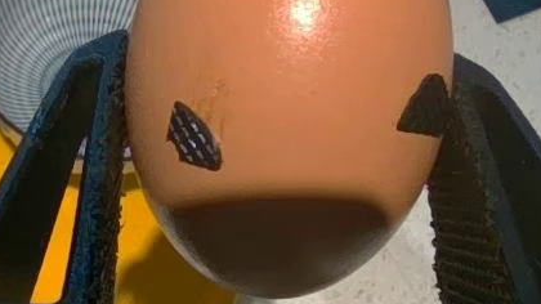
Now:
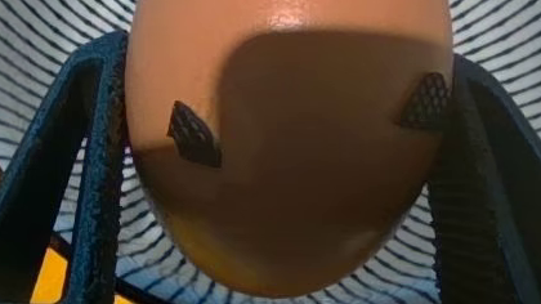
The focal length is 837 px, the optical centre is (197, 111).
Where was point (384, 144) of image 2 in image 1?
on the gripper
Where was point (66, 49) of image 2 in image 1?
[3, 62]
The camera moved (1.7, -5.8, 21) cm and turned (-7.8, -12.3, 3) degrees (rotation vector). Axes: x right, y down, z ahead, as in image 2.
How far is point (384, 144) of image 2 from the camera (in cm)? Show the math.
Match in image 1: it moves with the camera, so can't triangulate
Depth ≈ 10.5 cm
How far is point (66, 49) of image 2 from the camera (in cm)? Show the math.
Match in image 1: (3, 62)
Lens distortion: small
Corrected for the turn = (3, 62) rotated by (7.8, 12.3, -3) degrees = (179, -46)
Disparity in x = 179 − 66 = 113 px
Pixels from centre = 179 − 197 = -18 px
Depth = (focal length × move right − pixels from centre × move ahead) ÷ disparity = (837 × 1.7 − (-18) × 21) ÷ 113 = (1422.9 − (-378)) ÷ 113 = 1800.9 ÷ 113 = 15.9 cm
